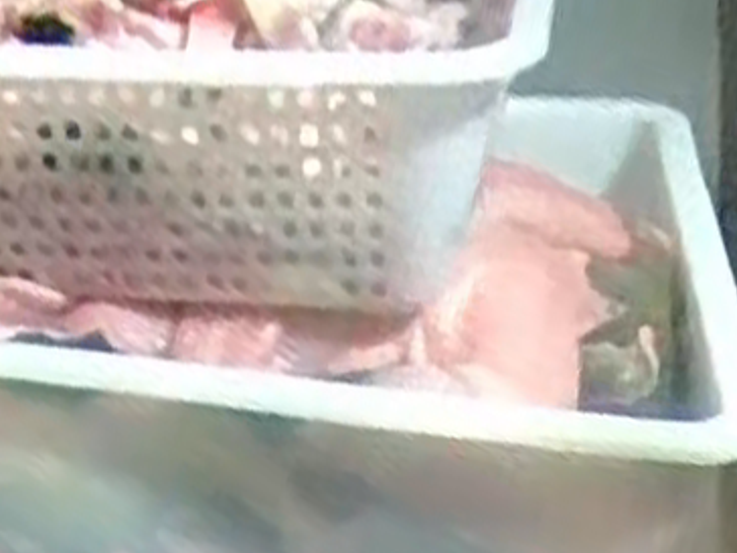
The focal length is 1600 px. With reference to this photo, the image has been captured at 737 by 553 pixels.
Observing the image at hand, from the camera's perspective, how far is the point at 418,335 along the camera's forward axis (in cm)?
70.2

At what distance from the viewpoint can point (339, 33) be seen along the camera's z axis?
741 millimetres

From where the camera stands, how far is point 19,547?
2.359 feet

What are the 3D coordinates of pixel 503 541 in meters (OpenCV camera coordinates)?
(0.058, 0.115, 0.686)

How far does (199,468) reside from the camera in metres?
0.681

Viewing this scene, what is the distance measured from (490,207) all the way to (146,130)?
0.681 ft

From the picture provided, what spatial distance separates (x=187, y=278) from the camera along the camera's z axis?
673 millimetres

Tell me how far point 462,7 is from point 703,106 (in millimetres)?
797

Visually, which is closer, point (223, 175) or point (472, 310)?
point (223, 175)

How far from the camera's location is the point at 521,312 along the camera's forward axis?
0.734 metres

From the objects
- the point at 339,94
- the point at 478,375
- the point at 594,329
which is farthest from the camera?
the point at 594,329

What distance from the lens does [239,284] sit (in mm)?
675

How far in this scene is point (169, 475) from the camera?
0.687 metres

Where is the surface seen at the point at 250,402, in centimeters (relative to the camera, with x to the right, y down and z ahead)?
(-4.8, 5.1, 64.6)

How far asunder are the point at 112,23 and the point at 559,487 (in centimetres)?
32.1

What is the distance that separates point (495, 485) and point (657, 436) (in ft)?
0.230

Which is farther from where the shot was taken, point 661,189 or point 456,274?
point 661,189

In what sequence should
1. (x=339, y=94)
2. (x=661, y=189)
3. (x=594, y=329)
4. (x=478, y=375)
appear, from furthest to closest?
1. (x=661, y=189)
2. (x=594, y=329)
3. (x=478, y=375)
4. (x=339, y=94)

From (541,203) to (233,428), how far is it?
25.1 cm

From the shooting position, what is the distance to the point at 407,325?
27.53 inches

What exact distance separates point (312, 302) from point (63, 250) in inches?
4.20

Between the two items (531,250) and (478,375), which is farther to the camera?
(531,250)

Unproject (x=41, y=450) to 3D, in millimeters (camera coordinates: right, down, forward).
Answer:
(-141, 75, 685)
